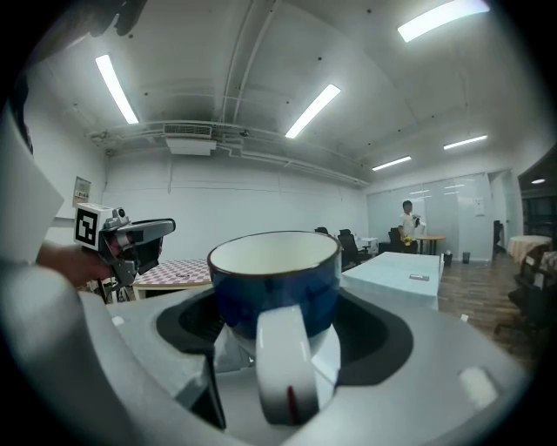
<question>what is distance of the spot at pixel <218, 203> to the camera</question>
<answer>Estimated at 288 cm.</answer>
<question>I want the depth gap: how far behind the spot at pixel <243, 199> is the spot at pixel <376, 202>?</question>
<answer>153 cm.</answer>
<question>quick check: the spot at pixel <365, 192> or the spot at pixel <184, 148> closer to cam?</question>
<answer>I'd say the spot at pixel <184, 148>.</answer>
